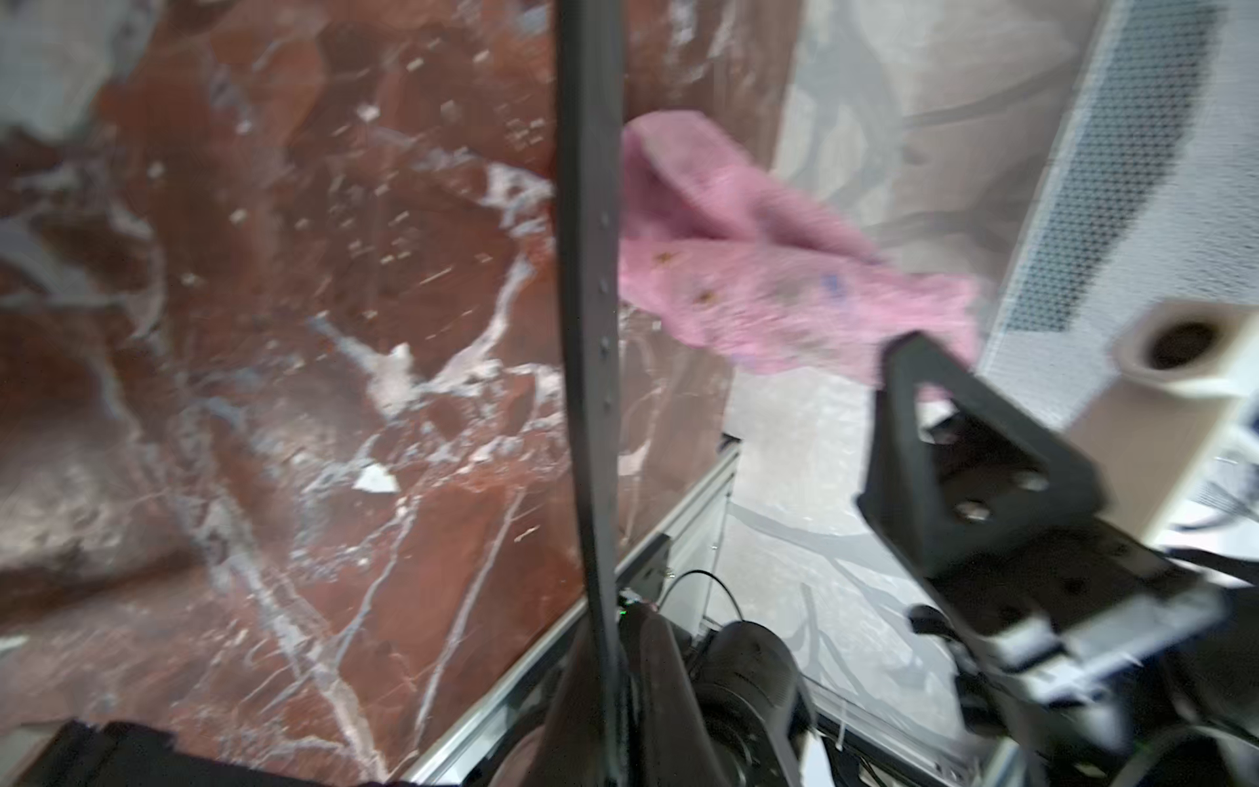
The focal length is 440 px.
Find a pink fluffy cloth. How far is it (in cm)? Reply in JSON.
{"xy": [762, 280], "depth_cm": 15.1}
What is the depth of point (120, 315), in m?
0.093
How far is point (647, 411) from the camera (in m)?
0.329
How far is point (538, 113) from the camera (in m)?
0.172
